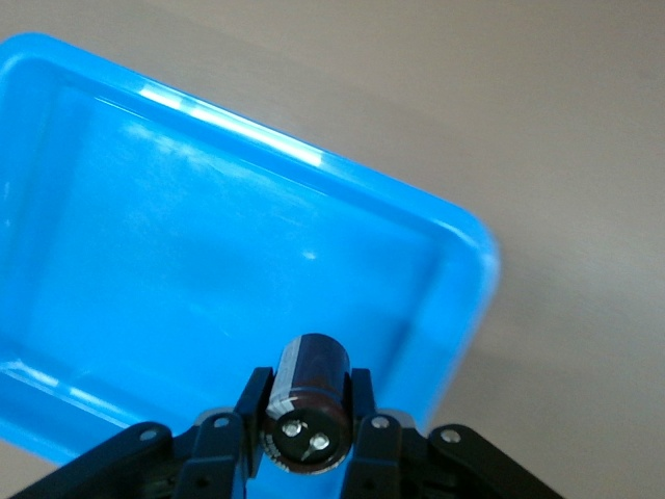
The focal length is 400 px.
(1) If the arm reached for the image centre instead of the blue tray at (179, 238), which way would it need to shift to reach the blue tray at (179, 238), left or right?
Solution: left
(2) Does dragging the blue tray at (179, 238) rightward take it away from the middle of the image?
Solution: no
